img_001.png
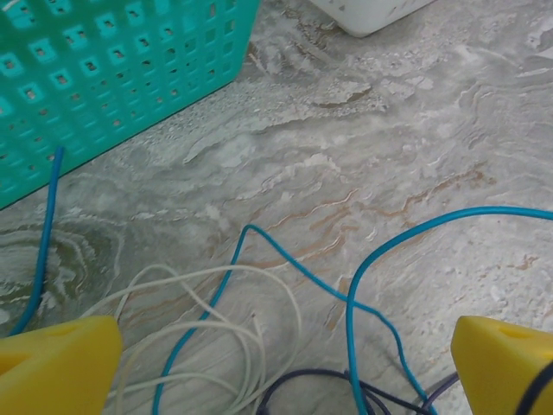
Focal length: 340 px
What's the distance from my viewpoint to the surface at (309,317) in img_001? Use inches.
5.5
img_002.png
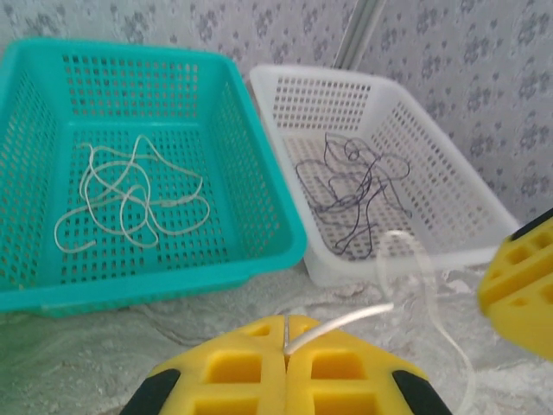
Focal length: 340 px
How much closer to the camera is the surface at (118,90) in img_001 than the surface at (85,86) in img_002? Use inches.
11.8
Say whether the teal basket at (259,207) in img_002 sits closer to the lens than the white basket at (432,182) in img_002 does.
yes
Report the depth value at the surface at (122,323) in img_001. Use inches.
5.4
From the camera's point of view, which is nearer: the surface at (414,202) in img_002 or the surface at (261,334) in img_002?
surface at (261,334) in img_002
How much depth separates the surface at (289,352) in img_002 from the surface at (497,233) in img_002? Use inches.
12.7
